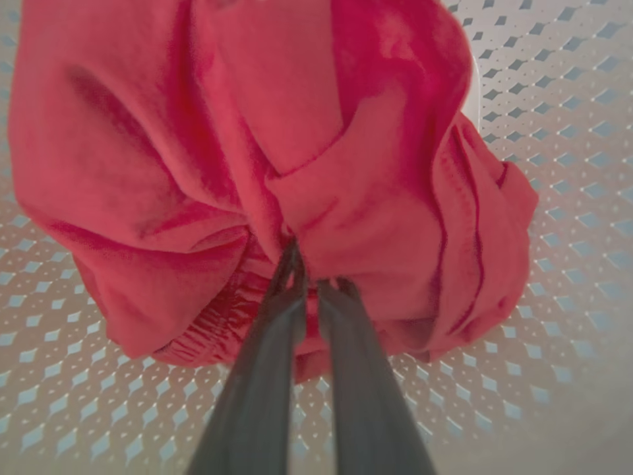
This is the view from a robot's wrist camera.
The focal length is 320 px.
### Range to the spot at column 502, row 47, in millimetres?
167

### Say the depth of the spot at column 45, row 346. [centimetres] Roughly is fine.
15

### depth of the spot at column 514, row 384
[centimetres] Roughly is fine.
14

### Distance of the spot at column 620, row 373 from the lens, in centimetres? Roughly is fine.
12

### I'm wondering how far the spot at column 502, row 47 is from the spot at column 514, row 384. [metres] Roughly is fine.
0.17

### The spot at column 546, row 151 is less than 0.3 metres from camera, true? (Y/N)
Y

